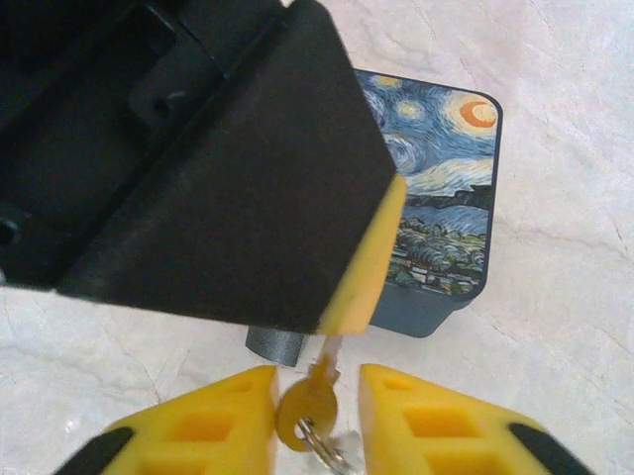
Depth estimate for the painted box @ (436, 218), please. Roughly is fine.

Looks like 0.18 meters.

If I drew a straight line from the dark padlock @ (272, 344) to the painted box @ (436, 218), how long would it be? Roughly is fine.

Roughly 0.11 meters in a straight line.

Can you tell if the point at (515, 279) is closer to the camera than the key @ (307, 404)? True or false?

false

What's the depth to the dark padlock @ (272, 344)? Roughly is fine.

Its depth is about 0.21 meters.

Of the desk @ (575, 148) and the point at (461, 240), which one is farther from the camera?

The farther one is the desk @ (575, 148).

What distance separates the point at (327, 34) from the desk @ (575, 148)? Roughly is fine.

Best guess: 0.31 meters.

